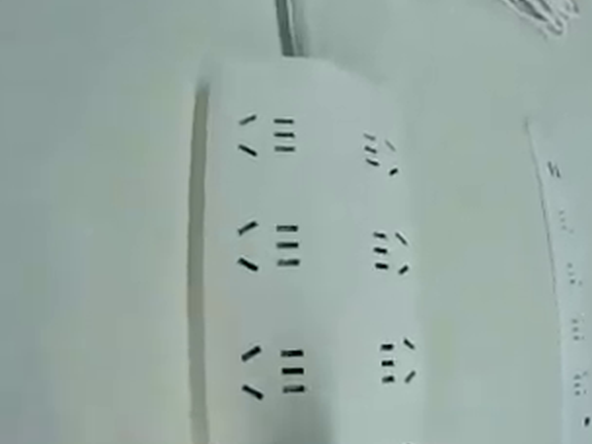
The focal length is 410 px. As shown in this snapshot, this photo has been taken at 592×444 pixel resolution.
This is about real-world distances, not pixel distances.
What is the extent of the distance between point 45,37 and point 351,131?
6.34 inches

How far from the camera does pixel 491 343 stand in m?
0.213

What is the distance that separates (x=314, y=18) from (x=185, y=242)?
15.8 cm

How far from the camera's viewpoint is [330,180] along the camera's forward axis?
0.538ft

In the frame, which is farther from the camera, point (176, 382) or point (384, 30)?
point (384, 30)

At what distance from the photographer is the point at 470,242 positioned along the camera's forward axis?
0.226 metres

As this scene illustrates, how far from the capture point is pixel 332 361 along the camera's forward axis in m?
0.142

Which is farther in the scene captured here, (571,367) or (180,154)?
(571,367)

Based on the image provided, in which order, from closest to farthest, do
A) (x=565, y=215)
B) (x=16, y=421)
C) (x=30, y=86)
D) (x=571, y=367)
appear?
1. (x=16, y=421)
2. (x=30, y=86)
3. (x=571, y=367)
4. (x=565, y=215)

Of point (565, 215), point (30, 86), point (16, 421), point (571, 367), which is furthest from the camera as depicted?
point (565, 215)

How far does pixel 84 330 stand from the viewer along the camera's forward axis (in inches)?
5.58

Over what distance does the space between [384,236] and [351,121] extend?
0.053m

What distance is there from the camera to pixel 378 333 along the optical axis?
0.152 metres

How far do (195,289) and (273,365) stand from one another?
0.048 m

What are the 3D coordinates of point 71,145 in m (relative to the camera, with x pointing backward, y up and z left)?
(-0.159, 0.037, 0.098)

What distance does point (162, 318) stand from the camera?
155 mm

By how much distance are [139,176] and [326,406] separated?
120 millimetres

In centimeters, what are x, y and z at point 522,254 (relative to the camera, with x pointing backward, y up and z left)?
(-24.3, -1.7, -15.0)

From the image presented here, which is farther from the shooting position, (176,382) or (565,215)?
(565,215)

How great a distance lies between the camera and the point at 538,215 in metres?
0.262

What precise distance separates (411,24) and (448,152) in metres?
0.105

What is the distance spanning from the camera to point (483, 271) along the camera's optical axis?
0.224 metres

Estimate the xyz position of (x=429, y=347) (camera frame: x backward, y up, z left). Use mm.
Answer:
(-196, -63, -69)
